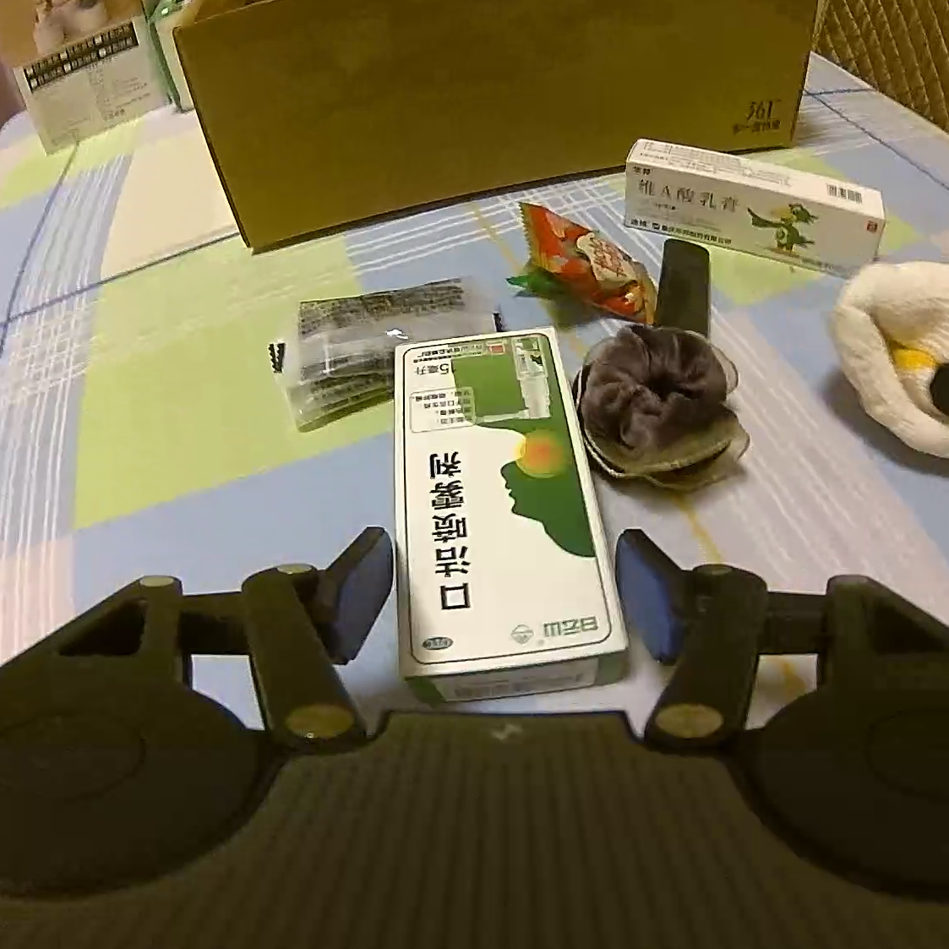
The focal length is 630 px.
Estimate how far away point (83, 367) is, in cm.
26.7
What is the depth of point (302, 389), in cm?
22.5
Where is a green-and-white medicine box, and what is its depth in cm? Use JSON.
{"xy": [500, 494], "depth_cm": 16.8}
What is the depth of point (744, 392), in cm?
23.3
